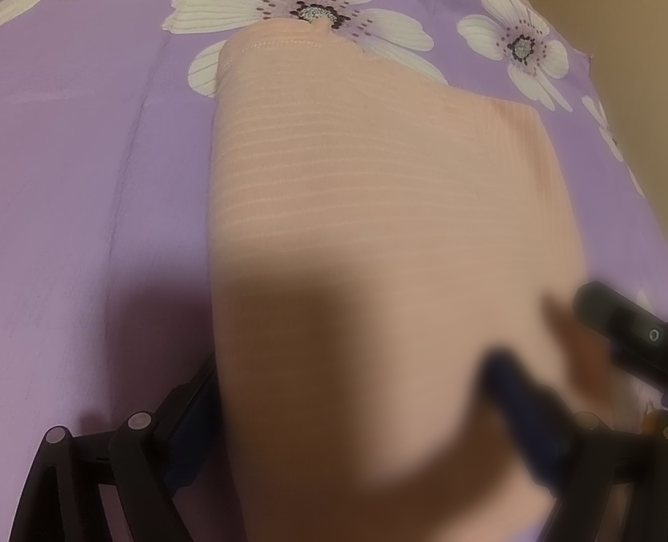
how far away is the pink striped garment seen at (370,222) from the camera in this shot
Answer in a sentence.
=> It's about 10.4 cm away.
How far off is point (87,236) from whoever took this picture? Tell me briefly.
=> Looks like 10.5 cm.
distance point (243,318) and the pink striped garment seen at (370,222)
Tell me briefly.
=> Roughly 4.7 cm.
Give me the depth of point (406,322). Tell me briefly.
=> Approximately 10.0 cm.
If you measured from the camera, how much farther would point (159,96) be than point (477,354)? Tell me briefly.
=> Estimated 3.2 cm.
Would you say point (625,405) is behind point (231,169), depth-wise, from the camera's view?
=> Yes
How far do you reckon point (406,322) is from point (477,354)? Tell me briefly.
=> About 3.2 cm apart.
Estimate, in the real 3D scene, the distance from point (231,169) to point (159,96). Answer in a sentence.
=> I get 8.9 cm.
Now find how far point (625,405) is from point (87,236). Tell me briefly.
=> About 34.2 cm.
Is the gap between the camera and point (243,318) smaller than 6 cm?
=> No
